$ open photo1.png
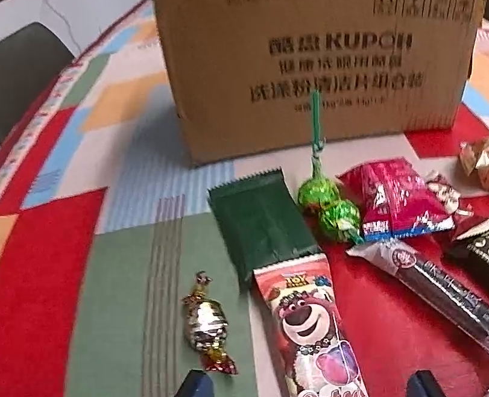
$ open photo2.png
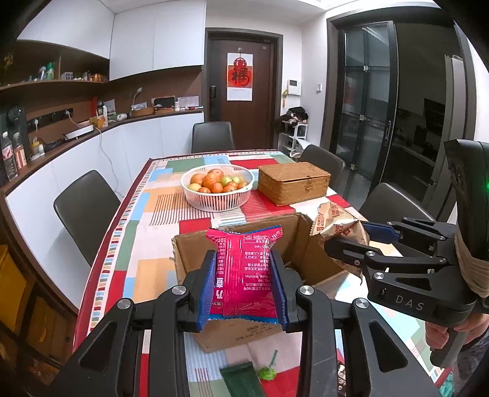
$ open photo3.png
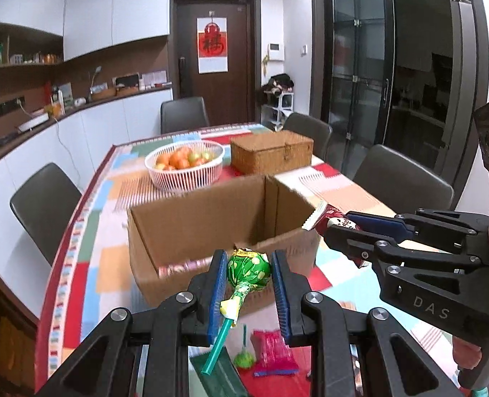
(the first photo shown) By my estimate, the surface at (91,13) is 174.1cm from the camera.
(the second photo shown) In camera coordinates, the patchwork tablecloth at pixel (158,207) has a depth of 61.3cm.
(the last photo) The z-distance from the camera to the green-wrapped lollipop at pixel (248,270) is 11.1cm.
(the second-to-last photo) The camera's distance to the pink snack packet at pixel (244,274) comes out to 11.2cm.
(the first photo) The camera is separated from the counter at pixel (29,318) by 21.1cm.
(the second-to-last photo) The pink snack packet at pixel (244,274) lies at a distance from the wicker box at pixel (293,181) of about 53.2cm.
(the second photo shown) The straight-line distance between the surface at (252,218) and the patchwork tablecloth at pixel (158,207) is 32.8cm.
